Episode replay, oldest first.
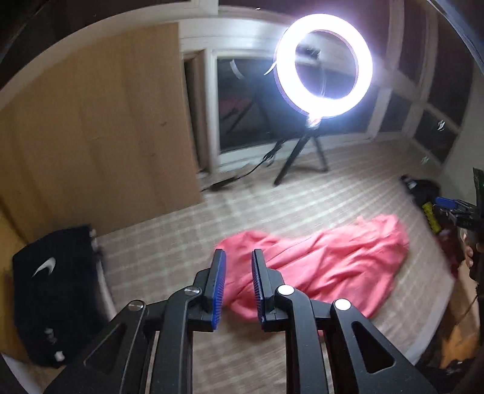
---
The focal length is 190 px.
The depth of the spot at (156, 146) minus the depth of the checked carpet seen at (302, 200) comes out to -13.1 centimetres.
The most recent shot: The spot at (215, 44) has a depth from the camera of 27.2 centimetres.
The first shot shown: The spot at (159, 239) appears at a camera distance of 36.1 centimetres.
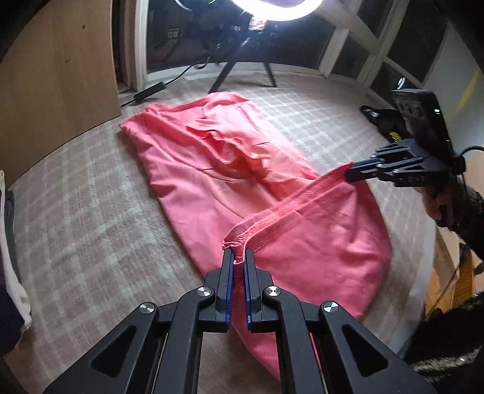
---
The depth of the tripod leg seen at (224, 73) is 34.2 centimetres.
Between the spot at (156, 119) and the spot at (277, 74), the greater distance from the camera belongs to the spot at (277, 74).
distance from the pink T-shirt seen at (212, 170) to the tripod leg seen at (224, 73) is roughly 28.0 centimetres
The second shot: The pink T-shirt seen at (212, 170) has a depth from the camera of 22.1 centimetres.
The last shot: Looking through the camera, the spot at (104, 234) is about 16.9 centimetres away.
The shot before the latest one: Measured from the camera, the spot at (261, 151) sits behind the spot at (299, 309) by 52.2 centimetres.
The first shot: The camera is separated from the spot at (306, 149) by 62.2 centimetres.
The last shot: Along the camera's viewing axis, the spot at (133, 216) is 18.9 centimetres out.
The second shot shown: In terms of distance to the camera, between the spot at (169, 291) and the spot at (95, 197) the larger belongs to the spot at (95, 197).
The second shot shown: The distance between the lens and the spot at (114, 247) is 16.5 centimetres.
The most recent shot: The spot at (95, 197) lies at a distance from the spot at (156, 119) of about 14.6 centimetres.
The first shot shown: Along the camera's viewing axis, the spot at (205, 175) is 50.4 centimetres out.
